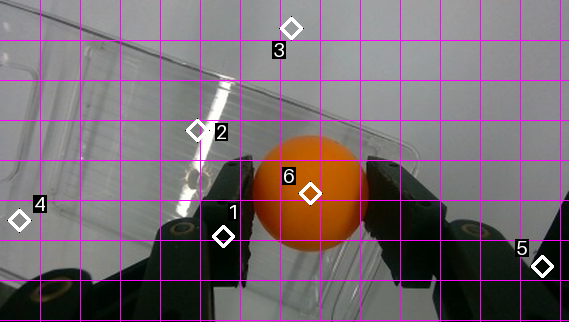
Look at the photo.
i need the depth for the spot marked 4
11.0 in
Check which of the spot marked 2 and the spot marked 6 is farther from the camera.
the spot marked 2
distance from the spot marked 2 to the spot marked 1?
7.2 in
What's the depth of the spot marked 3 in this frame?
8.7 in
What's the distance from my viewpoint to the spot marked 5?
8.4 in
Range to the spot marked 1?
2.8 in
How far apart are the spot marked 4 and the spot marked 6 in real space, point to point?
13.1 in
